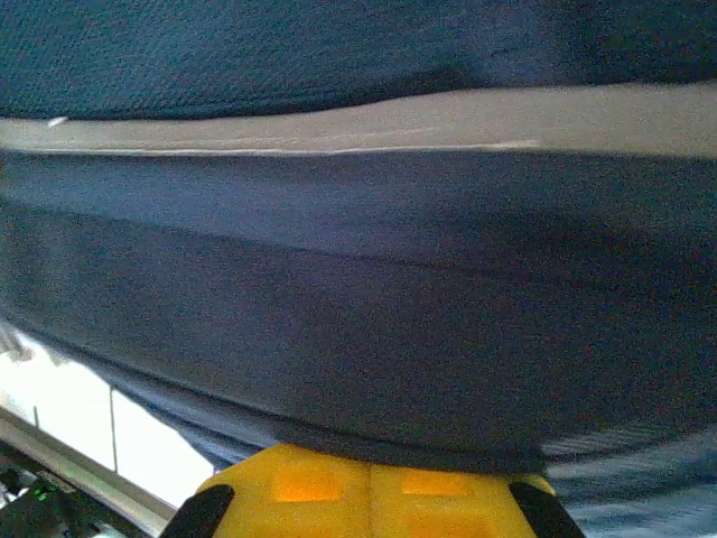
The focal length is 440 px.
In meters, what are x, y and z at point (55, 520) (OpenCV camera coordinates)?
(-0.256, 0.209, 0.372)

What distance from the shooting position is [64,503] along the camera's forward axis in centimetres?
37.9

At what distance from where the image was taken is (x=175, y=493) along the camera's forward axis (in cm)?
32.3

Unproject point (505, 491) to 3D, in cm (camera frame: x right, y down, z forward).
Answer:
(2.1, 3.0, 6.1)

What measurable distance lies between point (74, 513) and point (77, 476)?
0.03 meters

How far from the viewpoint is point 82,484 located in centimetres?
37.3

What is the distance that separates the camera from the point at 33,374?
33.8 centimetres

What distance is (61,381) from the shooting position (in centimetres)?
35.3

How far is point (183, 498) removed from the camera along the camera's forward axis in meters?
0.32

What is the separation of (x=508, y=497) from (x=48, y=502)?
1.506 feet

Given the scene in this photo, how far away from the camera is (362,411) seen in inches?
2.89

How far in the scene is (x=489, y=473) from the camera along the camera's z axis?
6.7 cm

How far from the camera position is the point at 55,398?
36.3 cm

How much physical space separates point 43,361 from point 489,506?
1.238 ft

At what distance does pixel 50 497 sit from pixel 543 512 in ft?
1.52

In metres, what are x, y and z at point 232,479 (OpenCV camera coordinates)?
(-0.019, 0.031, 0.066)

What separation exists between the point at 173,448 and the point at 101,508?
0.403 feet
